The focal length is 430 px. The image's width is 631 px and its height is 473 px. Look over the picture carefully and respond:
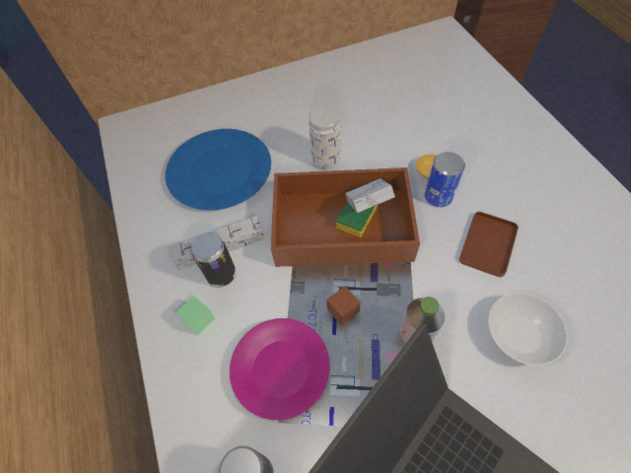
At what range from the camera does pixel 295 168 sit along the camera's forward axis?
107.9 centimetres

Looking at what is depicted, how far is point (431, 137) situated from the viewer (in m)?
1.11

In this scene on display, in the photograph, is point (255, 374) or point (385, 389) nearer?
point (385, 389)

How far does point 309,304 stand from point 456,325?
0.29 metres

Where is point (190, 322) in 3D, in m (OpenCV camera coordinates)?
(-0.239, 0.165, 0.826)

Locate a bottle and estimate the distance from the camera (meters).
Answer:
(422, 314), 0.727 meters

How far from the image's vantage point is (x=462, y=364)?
0.81 metres

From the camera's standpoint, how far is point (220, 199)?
1.02 m

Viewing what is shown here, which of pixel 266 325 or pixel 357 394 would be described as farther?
pixel 266 325

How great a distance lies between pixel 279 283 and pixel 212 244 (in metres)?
0.17

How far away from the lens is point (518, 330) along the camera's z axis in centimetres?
83.1

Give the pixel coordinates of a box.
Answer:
(229, 235)

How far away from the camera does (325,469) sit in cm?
57.1

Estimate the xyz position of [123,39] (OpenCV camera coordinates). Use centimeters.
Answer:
(-47.5, -48.7, 106.7)

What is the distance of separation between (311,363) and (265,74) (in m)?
0.87

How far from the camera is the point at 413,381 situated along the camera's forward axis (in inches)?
26.58

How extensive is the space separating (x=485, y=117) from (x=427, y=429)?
0.80 meters

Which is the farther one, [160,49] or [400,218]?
[160,49]

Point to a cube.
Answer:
(195,315)

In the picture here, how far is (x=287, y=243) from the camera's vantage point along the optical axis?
960 mm
